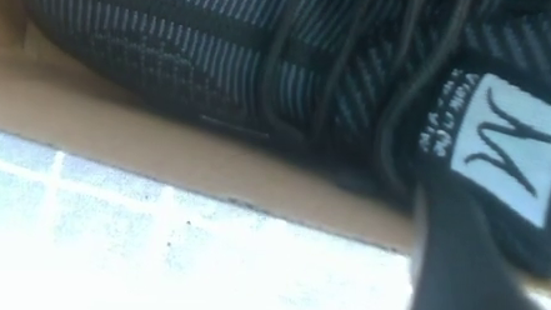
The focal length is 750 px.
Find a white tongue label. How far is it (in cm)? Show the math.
Position in the image: (515, 136)
Opposite edges: (491, 193), (539, 100)
Span in pixels = sqrt((539 - 491)^2 + (193 - 100)^2) = 105 px
Real span: about 2.3 cm
Distance from the camera = focal length * real span / span in pixels = 750 * 2.3 / 105 = 16.4 cm
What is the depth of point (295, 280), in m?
0.298
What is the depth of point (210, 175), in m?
0.192
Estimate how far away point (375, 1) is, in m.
0.209
